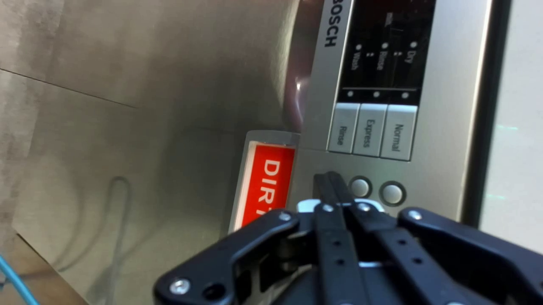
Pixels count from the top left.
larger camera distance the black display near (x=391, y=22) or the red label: the red label
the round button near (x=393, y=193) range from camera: 17 cm
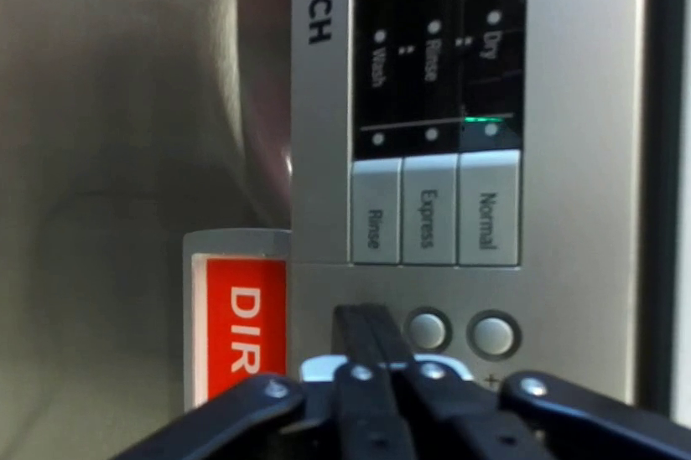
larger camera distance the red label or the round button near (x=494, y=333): the red label
